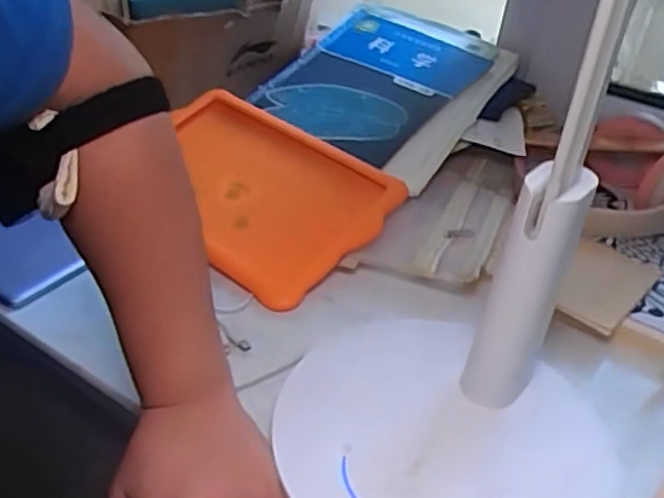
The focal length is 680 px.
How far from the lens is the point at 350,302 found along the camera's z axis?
55.5cm

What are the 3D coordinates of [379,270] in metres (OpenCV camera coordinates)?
(0.041, 0.018, 0.590)

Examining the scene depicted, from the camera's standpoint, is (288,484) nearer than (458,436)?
Yes

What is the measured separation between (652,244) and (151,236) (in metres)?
0.478

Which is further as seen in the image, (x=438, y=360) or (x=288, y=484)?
(x=438, y=360)

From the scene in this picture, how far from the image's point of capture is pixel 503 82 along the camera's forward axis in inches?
29.43

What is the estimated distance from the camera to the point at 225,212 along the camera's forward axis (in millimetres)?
615

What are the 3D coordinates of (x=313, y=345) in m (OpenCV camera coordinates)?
(-0.013, 0.071, 0.506)

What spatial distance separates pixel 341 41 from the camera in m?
0.788

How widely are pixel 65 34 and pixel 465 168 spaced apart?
459 mm

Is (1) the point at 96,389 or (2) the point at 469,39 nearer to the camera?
(1) the point at 96,389

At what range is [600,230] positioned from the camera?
643 mm

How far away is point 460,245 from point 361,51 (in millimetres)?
294

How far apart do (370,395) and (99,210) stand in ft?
0.698

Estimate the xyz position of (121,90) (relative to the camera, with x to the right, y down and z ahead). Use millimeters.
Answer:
(-113, -85, 365)

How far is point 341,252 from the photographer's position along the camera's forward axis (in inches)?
22.68

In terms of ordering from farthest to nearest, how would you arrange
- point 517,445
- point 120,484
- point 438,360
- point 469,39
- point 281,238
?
point 469,39 > point 281,238 > point 438,360 > point 517,445 > point 120,484

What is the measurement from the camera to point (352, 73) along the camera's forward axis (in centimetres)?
74.6

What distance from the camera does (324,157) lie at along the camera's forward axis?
65.1cm

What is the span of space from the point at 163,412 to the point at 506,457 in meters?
0.210

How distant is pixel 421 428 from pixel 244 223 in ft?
0.830

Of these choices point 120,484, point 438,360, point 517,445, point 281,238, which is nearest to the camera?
point 120,484

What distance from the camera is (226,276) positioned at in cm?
56.8
